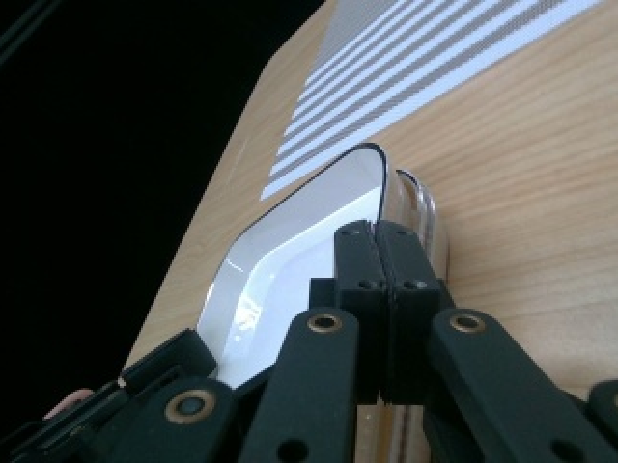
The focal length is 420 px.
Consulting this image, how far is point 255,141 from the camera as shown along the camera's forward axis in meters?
0.456

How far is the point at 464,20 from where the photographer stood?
0.226m

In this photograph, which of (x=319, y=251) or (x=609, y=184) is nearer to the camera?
(x=609, y=184)

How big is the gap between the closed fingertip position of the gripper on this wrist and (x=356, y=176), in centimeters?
7.9

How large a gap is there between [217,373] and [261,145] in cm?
25.9

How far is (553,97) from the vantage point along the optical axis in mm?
149

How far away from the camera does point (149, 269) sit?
936 millimetres

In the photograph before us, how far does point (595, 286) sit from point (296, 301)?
0.133 meters

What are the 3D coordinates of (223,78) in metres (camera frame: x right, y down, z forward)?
(-0.235, -0.423, 1.171)

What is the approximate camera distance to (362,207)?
0.627ft

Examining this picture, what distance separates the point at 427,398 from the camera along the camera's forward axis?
0.250ft

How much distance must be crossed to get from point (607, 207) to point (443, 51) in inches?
5.91

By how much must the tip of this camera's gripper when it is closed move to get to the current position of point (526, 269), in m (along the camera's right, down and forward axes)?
(0.050, 0.005, 0.013)

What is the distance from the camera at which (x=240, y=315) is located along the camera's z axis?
0.808ft

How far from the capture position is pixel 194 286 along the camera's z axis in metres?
0.379

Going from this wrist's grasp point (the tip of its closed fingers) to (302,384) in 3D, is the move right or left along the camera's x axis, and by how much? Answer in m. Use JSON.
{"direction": "left", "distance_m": 0.017}

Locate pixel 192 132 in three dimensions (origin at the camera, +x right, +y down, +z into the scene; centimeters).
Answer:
(-28.7, -24.5, 105.5)

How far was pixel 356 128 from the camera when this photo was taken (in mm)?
269

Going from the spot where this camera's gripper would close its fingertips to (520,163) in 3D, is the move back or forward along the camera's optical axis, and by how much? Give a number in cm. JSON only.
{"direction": "forward", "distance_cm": 3.5}

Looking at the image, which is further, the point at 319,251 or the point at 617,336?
the point at 319,251

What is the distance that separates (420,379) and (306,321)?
0.084ft

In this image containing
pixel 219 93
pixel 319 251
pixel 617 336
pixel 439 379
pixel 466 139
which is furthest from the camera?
pixel 219 93

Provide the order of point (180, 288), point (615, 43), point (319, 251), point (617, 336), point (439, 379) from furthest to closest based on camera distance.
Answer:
1. point (180, 288)
2. point (319, 251)
3. point (615, 43)
4. point (617, 336)
5. point (439, 379)

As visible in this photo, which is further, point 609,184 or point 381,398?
point 609,184

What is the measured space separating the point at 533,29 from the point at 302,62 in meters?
0.326

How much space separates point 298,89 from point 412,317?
38.8 centimetres

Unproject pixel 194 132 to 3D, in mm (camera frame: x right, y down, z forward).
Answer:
(-283, -246, 1059)
